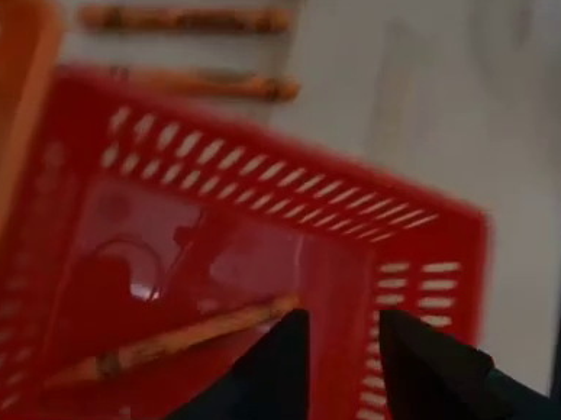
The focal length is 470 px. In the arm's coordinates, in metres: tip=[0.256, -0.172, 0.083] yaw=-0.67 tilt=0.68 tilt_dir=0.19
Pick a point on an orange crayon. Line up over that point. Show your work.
Orange crayon: at (99, 368)
Going straight down, the gripper lands at: (232, 327)
Gap right in the picture ≈ -0.047 m
Gap up in the picture ≈ -0.014 m
Picture right, in the arm's axes = (cos(yaw), sin(yaw)) = (cos(-0.67), sin(-0.67)) = (0.784, -0.621)
Picture up, in the arm's axes = (-sin(yaw), cos(yaw)) = (0.621, 0.784)
Move = gap right × picture right + gap up × picture up = -0.047 × (0.784, -0.621) + (-0.014) × (0.621, 0.784) = (-0.046, 0.018) m
New position = tip + move = (0.256, -0.172) + (-0.046, 0.018) = (0.210, -0.154) m
Length of the move = √((-0.046)² + 0.018²) = 0.049 m
Lined up before moving (within 0.02 m)? 0.049 ≥ 0.02, so no
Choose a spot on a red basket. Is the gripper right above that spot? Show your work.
Red basket: at (186, 217)
Going straight down, the gripper lands at: (232, 327)
Gap right in the picture ≈ -0.019 m
Gap up in the picture ≈ 0.042 m
Picture right, in the arm's axes = (cos(yaw), sin(yaw)) = (cos(-0.67), sin(-0.67)) = (0.784, -0.621)
Picture up, in the arm's axes = (-sin(yaw), cos(yaw)) = (0.621, 0.784)
Move = gap right × picture right + gap up × picture up = -0.019 × (0.784, -0.621) + 0.042 × (0.621, 0.784) = (0.011, 0.045) m
New position = tip + move = (0.256, -0.172) + (0.011, 0.045) = (0.267, -0.127) m
Length of the move = √(0.011² + 0.045²) = 0.046 m
Lined up (within 0.02 m)? 0.046 ≥ 0.02, so no
